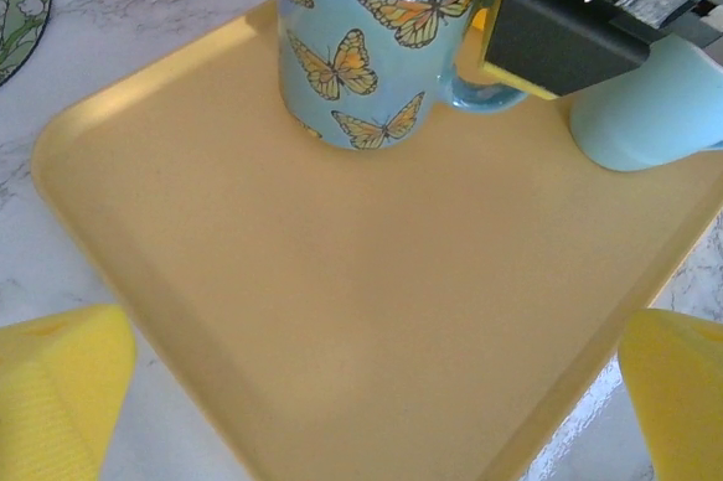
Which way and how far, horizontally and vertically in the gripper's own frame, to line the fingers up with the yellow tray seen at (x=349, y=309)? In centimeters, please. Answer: 1.4 left, 9.6 down
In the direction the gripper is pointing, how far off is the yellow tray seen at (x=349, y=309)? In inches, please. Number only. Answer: 4.2
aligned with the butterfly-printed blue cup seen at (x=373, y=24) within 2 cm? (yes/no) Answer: no
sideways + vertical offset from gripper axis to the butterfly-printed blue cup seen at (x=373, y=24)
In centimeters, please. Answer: 0.2 left, 3.6 up
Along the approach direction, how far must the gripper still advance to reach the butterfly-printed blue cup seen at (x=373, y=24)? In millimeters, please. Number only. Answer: 112
